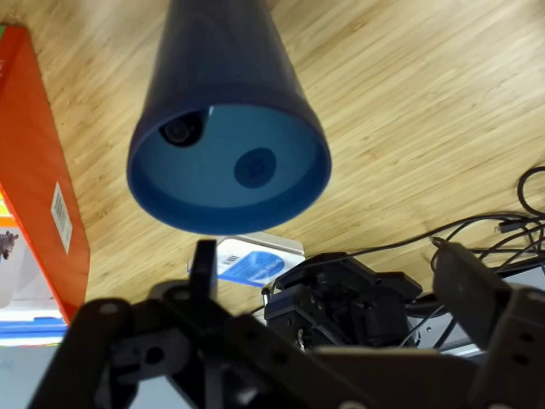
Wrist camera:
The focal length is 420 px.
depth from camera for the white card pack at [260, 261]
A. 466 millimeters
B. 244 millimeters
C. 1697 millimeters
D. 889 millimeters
A. 466 millimeters
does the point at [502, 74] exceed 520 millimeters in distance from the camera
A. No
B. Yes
A. No
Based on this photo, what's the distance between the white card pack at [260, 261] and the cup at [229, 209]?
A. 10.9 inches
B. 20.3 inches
A. 10.9 inches
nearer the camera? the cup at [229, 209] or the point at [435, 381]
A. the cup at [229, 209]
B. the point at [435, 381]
B. the point at [435, 381]
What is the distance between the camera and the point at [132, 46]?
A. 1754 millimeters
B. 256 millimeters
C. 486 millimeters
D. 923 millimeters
B. 256 millimeters
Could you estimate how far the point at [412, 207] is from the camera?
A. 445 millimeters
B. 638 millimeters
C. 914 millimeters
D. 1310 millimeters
A. 445 millimeters
